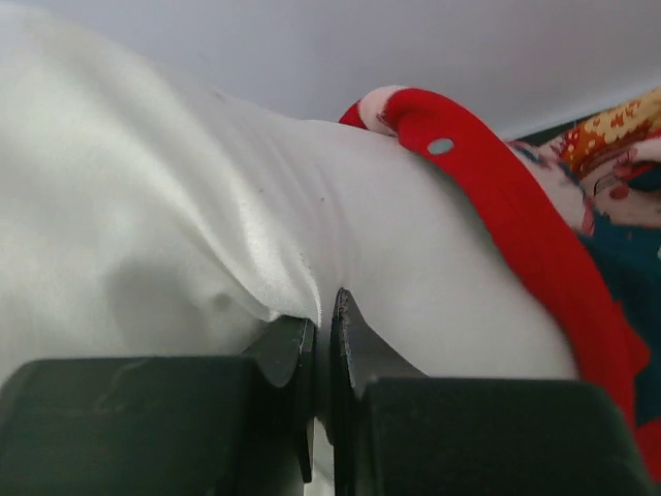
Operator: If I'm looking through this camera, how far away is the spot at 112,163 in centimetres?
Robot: 12.4
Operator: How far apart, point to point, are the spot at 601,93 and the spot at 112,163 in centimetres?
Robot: 61.9
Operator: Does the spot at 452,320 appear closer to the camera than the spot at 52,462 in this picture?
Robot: Nope.
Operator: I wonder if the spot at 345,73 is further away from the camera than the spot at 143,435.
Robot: Yep.
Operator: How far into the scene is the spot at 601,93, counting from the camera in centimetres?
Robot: 53.3
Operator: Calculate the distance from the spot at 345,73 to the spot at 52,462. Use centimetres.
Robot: 62.5
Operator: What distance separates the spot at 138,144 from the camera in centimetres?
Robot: 12.2
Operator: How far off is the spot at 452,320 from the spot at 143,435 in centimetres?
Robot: 14.8
